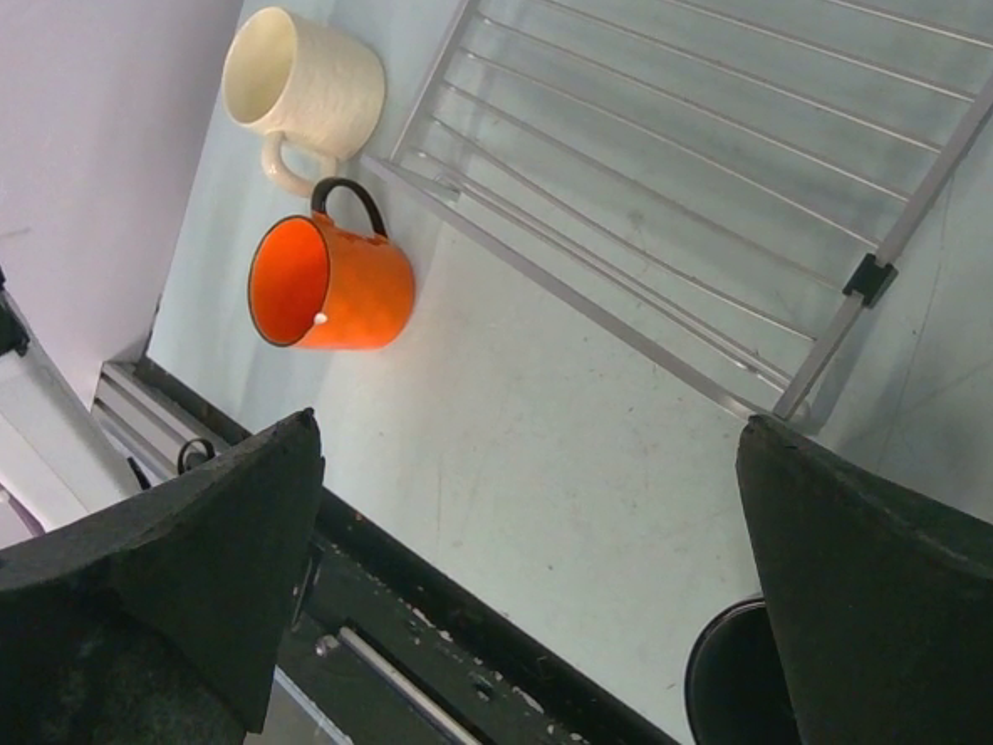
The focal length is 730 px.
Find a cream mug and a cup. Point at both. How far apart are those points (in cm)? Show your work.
Cream mug: at (306, 81), depth ≈ 51.8 cm
Cup: at (339, 270), depth ≈ 47.4 cm
Difference in the image plane ≈ 14.6 cm
Depth difference = 51.8 − 47.4 = 4.4 cm
Total distance = √(difference in the image plane² + depth difference²) = √(14.6² + 4.4²) = 15.2 cm
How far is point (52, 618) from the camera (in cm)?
6.5
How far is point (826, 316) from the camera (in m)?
0.372
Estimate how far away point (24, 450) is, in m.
0.374
